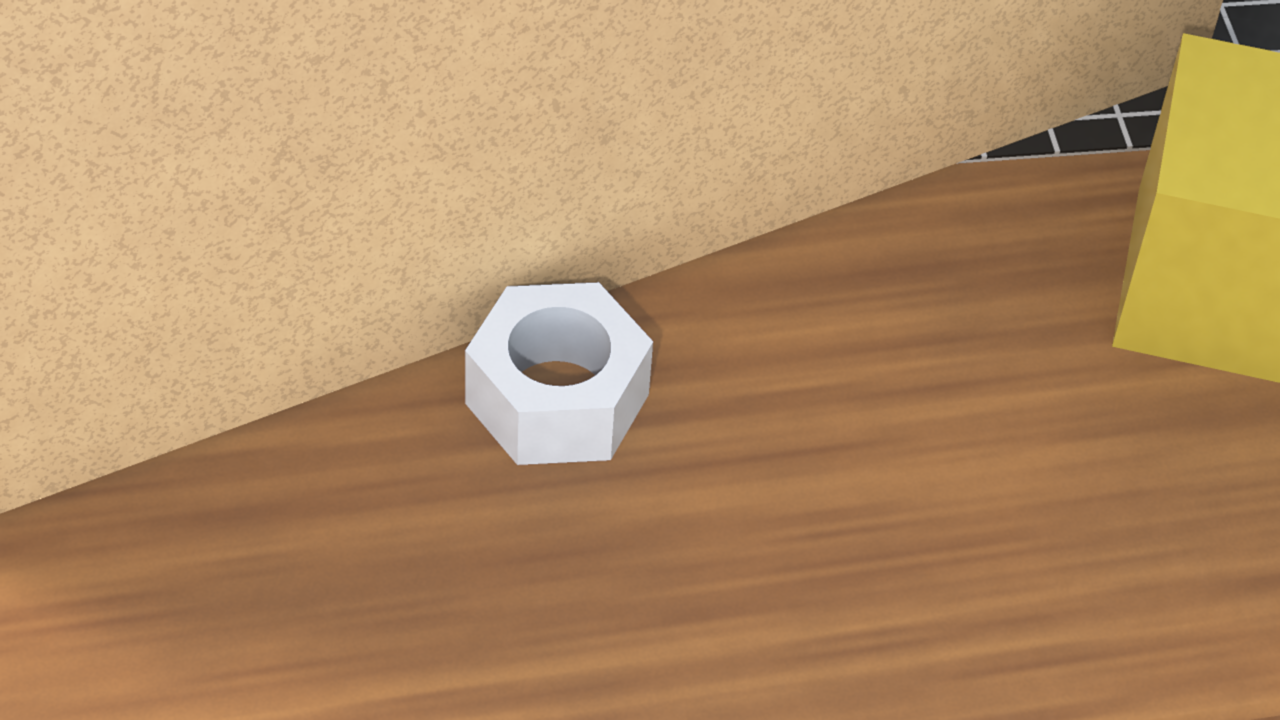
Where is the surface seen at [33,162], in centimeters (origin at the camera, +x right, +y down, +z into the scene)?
(-10.2, -3.3, 44.8)

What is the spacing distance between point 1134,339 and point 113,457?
0.208m

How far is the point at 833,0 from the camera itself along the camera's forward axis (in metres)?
0.521

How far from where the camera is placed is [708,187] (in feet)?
1.789

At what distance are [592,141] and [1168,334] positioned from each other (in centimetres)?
12.7

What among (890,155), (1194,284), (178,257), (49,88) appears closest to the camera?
(49,88)

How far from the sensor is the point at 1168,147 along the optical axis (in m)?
0.526

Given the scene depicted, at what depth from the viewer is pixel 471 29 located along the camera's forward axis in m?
0.477

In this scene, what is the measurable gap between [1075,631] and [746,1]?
0.444ft

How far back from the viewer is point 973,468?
531mm

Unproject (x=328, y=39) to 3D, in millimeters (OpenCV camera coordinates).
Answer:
(-54, -55, 461)

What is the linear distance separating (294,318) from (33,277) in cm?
5.9

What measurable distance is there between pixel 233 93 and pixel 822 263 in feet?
0.502

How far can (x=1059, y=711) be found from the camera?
0.496 m

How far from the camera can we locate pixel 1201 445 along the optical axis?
53.8 centimetres

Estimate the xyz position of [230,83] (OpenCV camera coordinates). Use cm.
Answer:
(-7.0, -4.7, 45.7)

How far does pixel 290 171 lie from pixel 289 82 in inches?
0.87

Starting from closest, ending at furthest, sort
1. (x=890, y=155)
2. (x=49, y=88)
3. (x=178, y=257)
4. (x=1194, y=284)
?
(x=49, y=88)
(x=178, y=257)
(x=1194, y=284)
(x=890, y=155)

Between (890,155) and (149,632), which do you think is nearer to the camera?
(149,632)

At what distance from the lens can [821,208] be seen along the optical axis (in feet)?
1.871

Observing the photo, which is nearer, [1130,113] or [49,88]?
[49,88]

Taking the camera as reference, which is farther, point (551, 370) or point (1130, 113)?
point (1130, 113)

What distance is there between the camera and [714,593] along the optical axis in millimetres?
509
